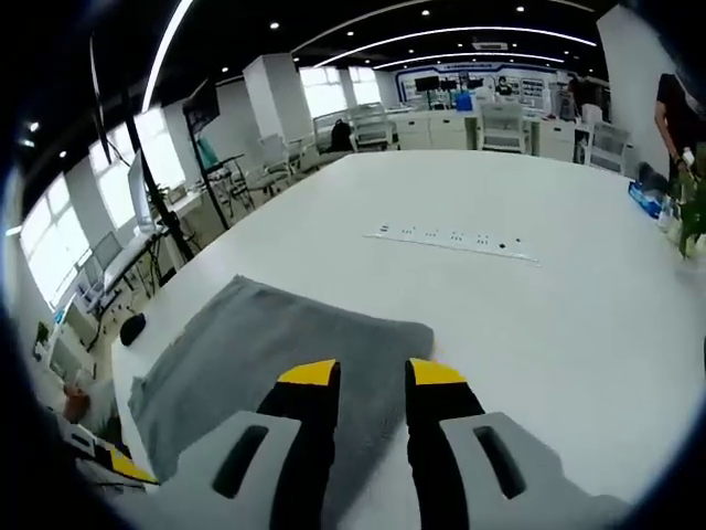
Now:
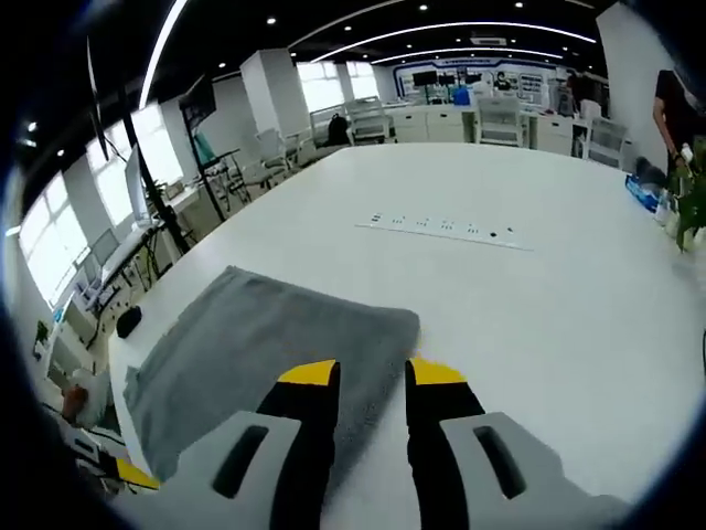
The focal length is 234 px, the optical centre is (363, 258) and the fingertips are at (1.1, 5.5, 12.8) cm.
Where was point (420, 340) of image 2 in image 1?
[434, 353]
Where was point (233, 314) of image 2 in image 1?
[241, 325]
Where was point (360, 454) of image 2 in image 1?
[376, 466]
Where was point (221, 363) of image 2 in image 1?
[228, 373]
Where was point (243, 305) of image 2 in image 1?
[251, 316]
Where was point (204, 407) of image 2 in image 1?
[211, 414]
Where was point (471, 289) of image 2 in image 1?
[481, 301]
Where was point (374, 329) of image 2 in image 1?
[387, 342]
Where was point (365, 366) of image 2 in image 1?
[379, 379]
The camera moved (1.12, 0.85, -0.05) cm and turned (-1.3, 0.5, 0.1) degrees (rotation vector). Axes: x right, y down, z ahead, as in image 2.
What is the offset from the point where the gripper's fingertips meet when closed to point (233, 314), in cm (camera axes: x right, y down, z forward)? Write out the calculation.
In image 1: (241, 325)
Lens distortion: too large to triangulate
Depth ≈ 29.1 cm
Right of the camera ≈ -18.7 cm
Down from the camera ≈ 7.9 cm
From the fingertips = (right, down, depth) - fingertips = (-18.7, 7.9, 29.1) - (1.1, 5.5, 12.8) = (-19.8, 2.4, 16.3) cm
Would closing now pinch that exact spot? no
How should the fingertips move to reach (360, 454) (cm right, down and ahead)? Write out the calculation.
In image 1: (376, 466)
Lens distortion: too large to triangulate
Depth ≈ 13.4 cm
Right of the camera ≈ -0.3 cm
Down from the camera ≈ 15.2 cm
From the fingertips = (right, down, depth) - fingertips = (-0.3, 15.2, 13.4) - (1.1, 5.5, 12.8) = (-1.4, 9.7, 0.6) cm
Would closing now pinch that exact spot? no
